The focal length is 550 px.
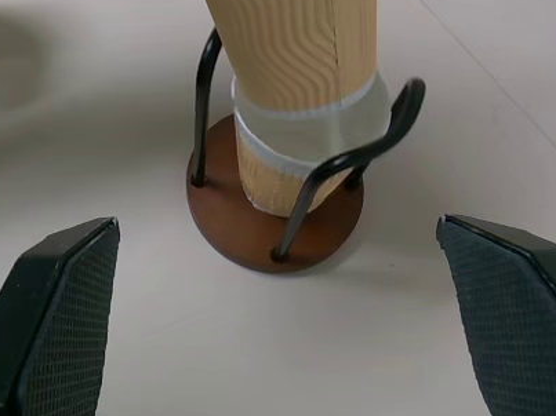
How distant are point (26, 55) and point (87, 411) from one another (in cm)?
31.2

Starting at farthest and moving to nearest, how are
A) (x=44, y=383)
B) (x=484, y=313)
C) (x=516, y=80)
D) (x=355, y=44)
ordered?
(x=516, y=80), (x=355, y=44), (x=484, y=313), (x=44, y=383)

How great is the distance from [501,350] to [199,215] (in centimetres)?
23.6

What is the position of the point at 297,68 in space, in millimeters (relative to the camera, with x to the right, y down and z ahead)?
(6, -48, 185)

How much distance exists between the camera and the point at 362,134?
225mm

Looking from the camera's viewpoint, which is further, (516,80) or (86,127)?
(516,80)

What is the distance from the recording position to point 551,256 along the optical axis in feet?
0.264

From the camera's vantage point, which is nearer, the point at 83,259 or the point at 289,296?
the point at 83,259

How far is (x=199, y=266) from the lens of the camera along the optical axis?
1.001ft

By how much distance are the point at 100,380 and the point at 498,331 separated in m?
0.063

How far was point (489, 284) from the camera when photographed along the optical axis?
9.1cm

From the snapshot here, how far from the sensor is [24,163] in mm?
309

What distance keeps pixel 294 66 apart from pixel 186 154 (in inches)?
6.08

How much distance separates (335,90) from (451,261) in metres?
0.108

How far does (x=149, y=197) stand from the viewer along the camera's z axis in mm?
314

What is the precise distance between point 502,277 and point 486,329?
0.42 inches

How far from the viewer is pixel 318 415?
28.6 centimetres

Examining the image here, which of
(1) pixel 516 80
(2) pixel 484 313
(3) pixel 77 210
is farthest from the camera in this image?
(1) pixel 516 80

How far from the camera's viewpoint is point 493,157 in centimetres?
36.0

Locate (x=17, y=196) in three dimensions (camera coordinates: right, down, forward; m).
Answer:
(-0.151, -0.007, 0.302)

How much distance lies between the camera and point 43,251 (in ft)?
0.253

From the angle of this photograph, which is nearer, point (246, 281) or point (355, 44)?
point (355, 44)

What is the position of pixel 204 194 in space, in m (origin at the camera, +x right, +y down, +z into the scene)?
(-0.042, -0.008, 0.312)
